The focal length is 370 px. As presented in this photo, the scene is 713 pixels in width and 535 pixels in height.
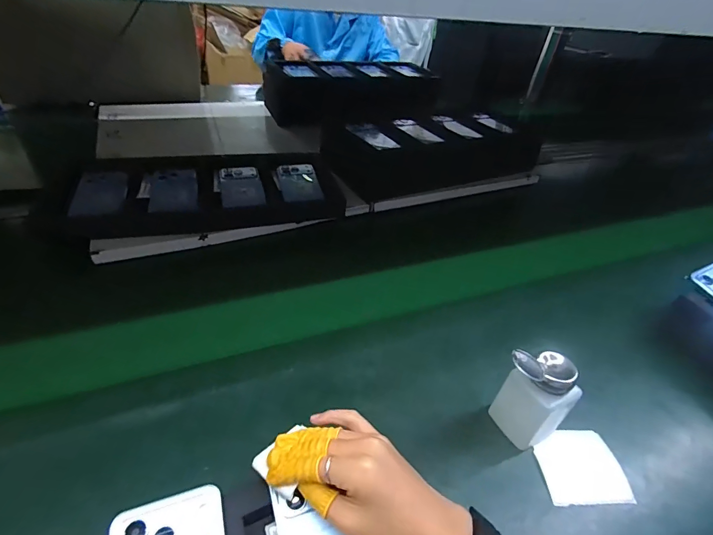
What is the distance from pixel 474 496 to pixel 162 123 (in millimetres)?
959

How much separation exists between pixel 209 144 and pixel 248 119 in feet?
0.564

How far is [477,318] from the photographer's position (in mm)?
530

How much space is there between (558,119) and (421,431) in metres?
2.395

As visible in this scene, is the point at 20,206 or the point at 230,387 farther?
the point at 20,206

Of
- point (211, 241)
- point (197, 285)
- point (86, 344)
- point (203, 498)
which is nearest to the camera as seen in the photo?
point (203, 498)

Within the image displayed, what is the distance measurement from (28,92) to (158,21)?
39.7 cm

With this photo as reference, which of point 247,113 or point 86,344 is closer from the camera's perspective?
point 86,344

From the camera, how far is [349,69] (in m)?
1.172

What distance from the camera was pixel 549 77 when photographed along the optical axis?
6.821 ft

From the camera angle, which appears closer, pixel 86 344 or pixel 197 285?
pixel 86 344

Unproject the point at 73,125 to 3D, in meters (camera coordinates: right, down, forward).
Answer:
(-0.810, -0.407, 1.066)

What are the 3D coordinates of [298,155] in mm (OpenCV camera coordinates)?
(-125, -243, 811)

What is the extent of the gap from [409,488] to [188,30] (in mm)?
1295

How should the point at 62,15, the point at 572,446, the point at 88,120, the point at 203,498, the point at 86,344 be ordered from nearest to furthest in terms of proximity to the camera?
the point at 203,498 < the point at 572,446 < the point at 86,344 < the point at 62,15 < the point at 88,120

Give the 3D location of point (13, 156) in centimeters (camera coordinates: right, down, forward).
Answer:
(-92.9, -29.9, 100.9)

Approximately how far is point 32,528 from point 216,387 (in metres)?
0.169

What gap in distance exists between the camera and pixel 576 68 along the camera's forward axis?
6.687 ft

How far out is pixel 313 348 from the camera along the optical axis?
0.470m

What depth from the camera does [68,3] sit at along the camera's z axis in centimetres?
89.1

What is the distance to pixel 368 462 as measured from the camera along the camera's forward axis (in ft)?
0.881

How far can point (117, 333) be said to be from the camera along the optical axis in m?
0.474

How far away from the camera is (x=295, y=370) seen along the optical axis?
44.5cm
